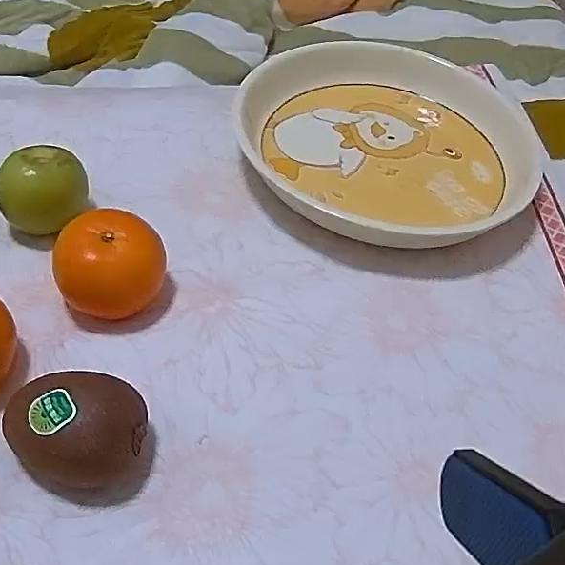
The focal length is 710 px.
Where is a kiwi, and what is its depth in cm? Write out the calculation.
Location: (74, 430)
Endpoints: (3, 430), (147, 430)
Size in the image = 147 - 3 = 144 px
Real size ≈ 6.1 cm
Distance = focal length × real size / size in the image = 710 × 6.1 / 144 = 30.1 cm
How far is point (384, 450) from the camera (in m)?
0.313
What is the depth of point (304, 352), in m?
0.351
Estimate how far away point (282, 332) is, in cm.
35.9
